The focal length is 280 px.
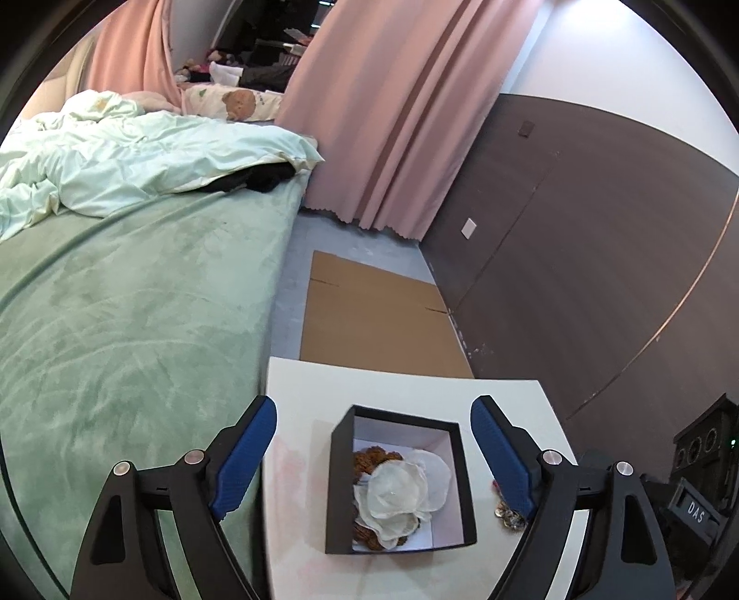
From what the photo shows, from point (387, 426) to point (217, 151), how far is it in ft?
2.18

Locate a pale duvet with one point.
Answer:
[139, 157]

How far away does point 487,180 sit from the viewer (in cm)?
122.4

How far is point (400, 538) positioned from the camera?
0.583ft

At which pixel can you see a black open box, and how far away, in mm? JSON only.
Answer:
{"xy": [340, 480], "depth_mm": 186}

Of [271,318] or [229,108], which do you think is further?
[229,108]

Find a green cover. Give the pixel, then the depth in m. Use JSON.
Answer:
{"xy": [139, 314], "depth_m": 0.237}

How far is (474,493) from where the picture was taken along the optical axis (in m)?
0.25

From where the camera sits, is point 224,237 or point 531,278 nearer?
point 224,237

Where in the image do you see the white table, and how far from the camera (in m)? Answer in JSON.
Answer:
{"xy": [407, 393], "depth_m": 0.321}

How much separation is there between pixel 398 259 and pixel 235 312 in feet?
4.43

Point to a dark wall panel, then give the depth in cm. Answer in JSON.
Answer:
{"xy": [578, 259], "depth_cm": 71.2}

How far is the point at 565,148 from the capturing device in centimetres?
75.4

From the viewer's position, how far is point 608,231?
23.62 inches

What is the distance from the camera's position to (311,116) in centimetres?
116.8

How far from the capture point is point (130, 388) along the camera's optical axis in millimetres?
183

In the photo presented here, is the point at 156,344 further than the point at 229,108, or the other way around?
the point at 229,108

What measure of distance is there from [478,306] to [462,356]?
224mm

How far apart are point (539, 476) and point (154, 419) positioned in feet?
0.86

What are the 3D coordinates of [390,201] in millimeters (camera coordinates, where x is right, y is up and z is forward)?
(108, 673, 1500)

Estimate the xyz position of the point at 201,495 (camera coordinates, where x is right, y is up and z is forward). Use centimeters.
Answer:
(-4.5, -4.6, 5.5)

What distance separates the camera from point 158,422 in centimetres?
17.9
